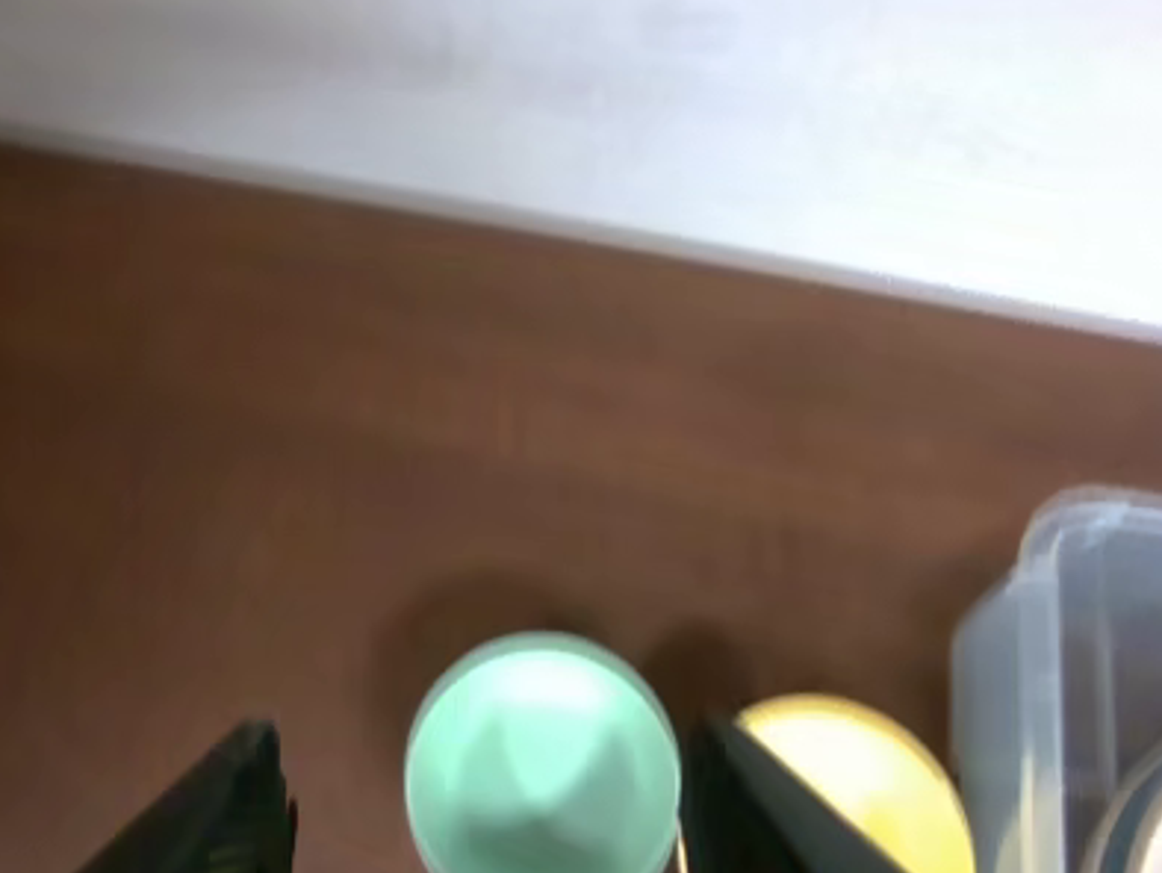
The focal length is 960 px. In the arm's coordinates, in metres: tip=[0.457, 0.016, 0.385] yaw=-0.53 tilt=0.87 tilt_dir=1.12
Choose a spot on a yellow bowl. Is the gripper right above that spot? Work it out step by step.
Yellow bowl: at (836, 738)
Going straight down, the gripper lands at: (559, 826)
Gap right in the image ~ 0.125 m
Gap up in the image ~ 0.037 m
Image right, in the arm's axes = (cos(yaw), sin(yaw)) = (cos(-0.53), sin(-0.53)) = (0.863, -0.506)
Image up, in the arm's axes = (-sin(yaw), cos(yaw)) = (0.506, 0.863)
Move = gap right * image right + gap up * image up = 0.125 * (0.863, -0.506) + 0.037 * (0.506, 0.863) = (0.127, -0.031) m
New position = tip + move = (0.457, 0.016) + (0.127, -0.031) = (0.584, -0.015) m
Length of the move = sqrt(0.127**2 + (-0.031)**2) = 0.131 m
Lined up (within 0.02 m)? 0.131 >= 0.02, so no
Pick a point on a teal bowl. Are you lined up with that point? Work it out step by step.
Teal bowl: at (541, 747)
Going straight down, the gripper lands at: (559, 826)
Gap right in the image ~ -0.009 m
Gap up in the image ~ 0.037 m
Image right, in the arm's axes = (cos(yaw), sin(yaw)) = (cos(-0.53), sin(-0.53)) = (0.863, -0.506)
Image up, in the arm's axes = (-sin(yaw), cos(yaw)) = (0.506, 0.863)
Move = gap right * image right + gap up * image up = -0.009 * (0.863, -0.506) + 0.037 * (0.506, 0.863) = (0.011, 0.036) m
New position = tip + move = (0.457, 0.016) + (0.011, 0.036) = (0.468, 0.052) m
Length of the move = sqrt(0.011**2 + 0.036**2) = 0.038 m
Lined up (within 0.02 m)? 0.038 >= 0.02, so no
